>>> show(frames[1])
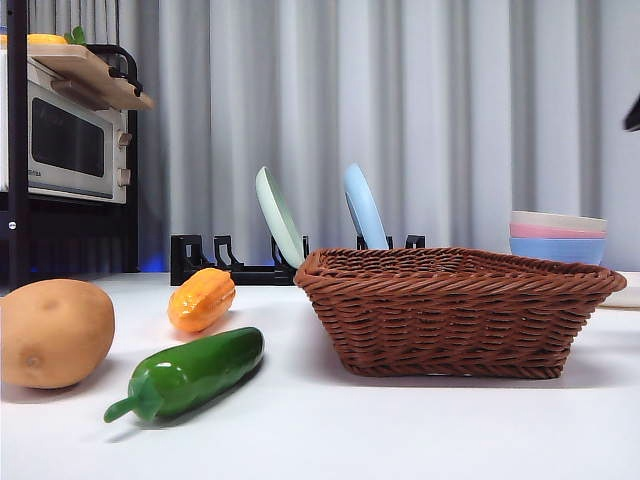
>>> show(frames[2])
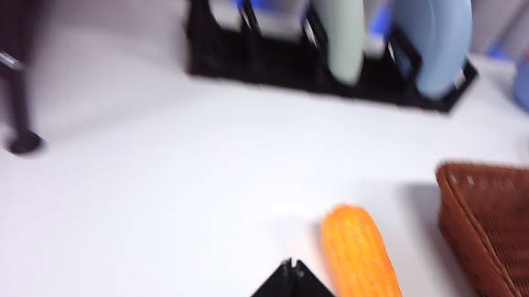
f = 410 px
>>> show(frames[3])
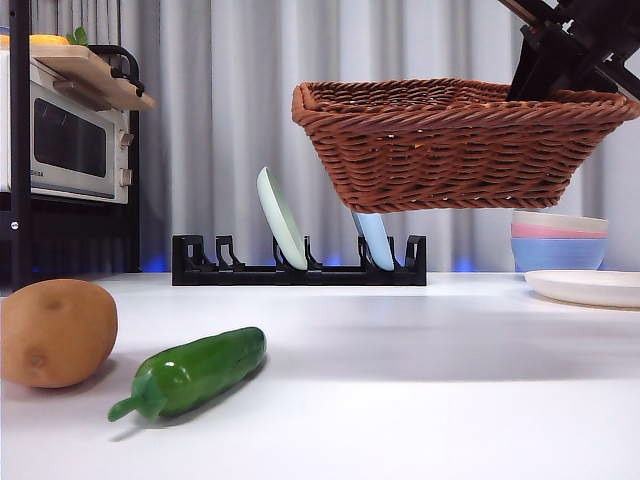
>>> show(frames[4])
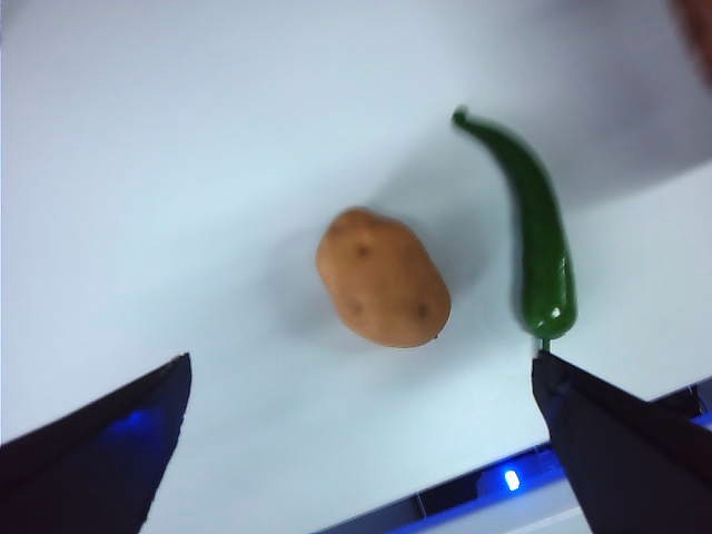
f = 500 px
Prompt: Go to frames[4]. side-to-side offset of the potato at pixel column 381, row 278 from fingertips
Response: right: 10 mm

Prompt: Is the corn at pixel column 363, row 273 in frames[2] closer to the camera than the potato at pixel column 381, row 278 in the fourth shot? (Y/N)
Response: N

